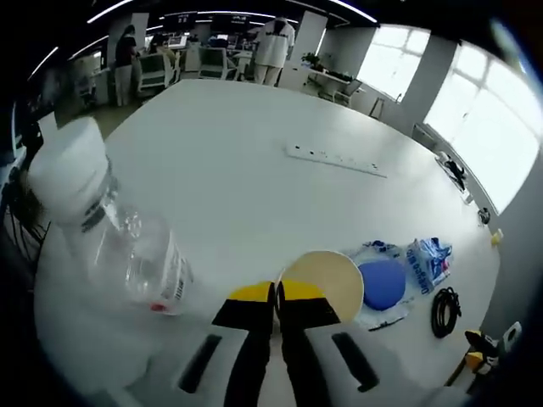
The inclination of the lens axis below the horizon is 48°.
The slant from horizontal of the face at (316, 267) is 37°.
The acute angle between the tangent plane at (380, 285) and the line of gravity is 90°.
